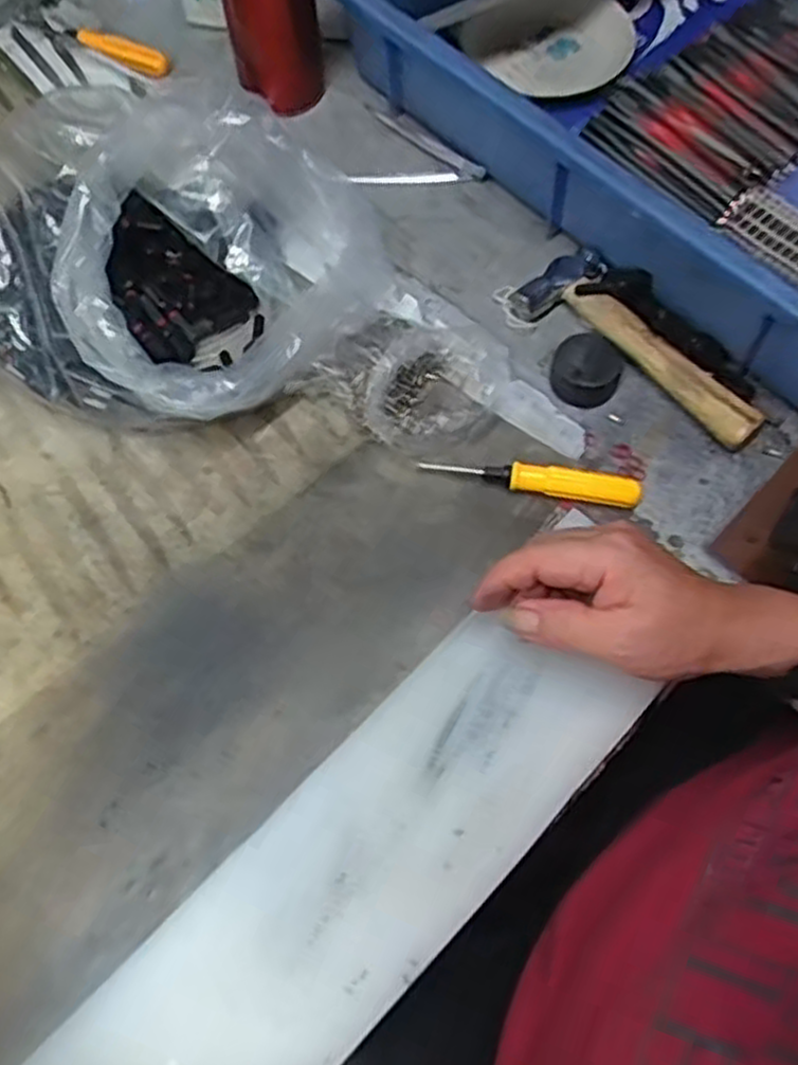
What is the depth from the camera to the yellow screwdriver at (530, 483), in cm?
45.5
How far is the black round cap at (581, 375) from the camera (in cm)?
48.1
